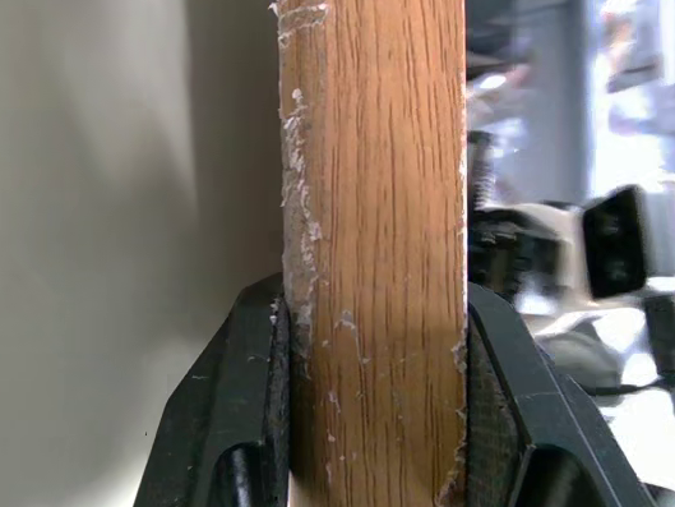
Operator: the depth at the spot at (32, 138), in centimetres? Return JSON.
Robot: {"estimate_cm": 8}
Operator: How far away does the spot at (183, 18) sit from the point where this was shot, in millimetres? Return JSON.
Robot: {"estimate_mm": 113}
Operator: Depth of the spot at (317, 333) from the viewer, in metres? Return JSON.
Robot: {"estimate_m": 0.07}
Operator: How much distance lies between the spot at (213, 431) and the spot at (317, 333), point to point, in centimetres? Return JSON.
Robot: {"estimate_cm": 2}
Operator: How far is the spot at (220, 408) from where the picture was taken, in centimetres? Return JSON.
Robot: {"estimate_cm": 6}
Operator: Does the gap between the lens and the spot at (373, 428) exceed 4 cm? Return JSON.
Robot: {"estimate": true}
